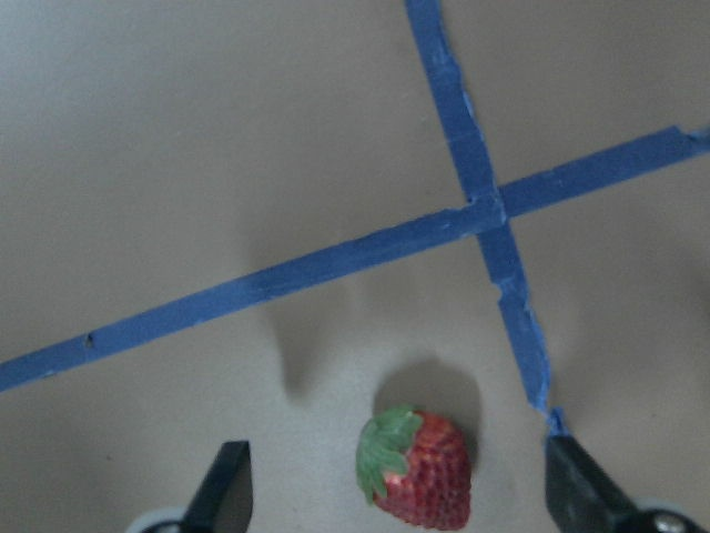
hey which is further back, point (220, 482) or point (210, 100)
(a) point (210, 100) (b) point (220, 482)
a
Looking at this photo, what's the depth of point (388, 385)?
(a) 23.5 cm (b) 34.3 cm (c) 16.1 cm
c
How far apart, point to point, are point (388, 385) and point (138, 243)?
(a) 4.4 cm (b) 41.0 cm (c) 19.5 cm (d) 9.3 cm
d
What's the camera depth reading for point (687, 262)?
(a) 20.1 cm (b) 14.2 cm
b
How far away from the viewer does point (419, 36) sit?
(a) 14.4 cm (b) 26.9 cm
a
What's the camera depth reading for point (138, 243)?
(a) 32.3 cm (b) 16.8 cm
b
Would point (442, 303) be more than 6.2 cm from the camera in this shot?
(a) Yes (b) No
a
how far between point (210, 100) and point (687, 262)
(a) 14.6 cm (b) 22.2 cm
a
